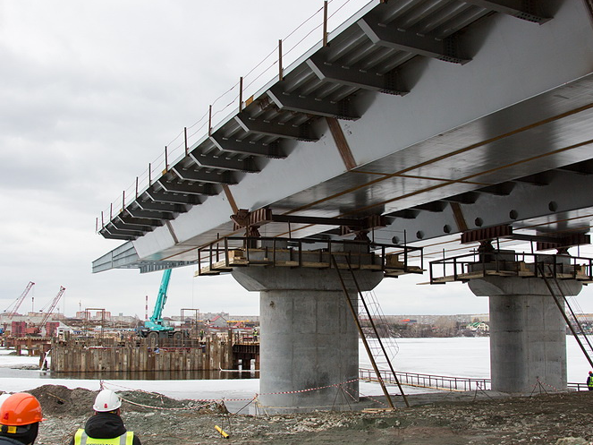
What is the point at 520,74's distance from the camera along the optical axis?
8.70 m

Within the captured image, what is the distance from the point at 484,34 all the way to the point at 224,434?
905 centimetres

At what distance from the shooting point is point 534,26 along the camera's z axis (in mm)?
8421

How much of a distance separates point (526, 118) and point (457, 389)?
69.8ft

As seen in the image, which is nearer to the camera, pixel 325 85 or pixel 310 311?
pixel 325 85

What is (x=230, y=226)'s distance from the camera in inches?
791

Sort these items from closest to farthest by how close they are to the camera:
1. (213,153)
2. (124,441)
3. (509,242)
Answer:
(124,441) → (213,153) → (509,242)

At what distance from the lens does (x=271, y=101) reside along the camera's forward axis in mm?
12773

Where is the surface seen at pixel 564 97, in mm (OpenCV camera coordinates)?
(3498, -1631, 8492)

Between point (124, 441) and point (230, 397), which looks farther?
point (230, 397)

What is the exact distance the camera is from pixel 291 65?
11.3 metres

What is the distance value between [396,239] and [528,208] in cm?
633

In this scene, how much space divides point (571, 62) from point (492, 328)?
64.0ft

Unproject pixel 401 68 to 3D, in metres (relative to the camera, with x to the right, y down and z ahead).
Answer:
(1.74, -2.55, 10.92)

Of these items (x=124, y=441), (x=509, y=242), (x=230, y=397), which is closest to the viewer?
(x=124, y=441)

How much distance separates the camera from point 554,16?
808cm

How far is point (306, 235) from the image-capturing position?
854 inches

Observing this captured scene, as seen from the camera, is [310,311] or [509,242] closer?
[310,311]

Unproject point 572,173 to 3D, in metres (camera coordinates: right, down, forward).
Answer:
(6.91, -1.23, 16.19)

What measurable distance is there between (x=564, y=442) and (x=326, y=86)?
7.03 m

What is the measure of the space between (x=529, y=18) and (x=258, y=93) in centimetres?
583

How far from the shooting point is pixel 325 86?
11.8 m

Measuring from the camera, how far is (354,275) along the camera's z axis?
19.5 m
